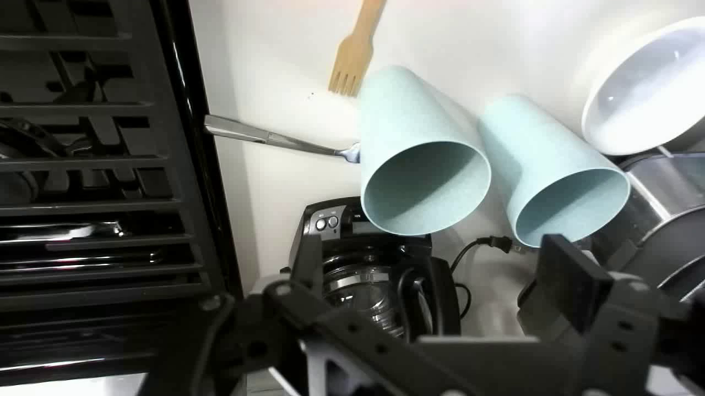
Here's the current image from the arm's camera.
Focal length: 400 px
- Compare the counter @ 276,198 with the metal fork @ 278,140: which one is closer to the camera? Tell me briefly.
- The closer one is the metal fork.
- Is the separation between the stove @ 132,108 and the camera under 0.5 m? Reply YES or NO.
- YES
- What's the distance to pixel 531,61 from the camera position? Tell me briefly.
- Its depth is about 0.361 m.
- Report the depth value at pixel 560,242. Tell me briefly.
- The camera is 0.146 m from pixel 560,242.
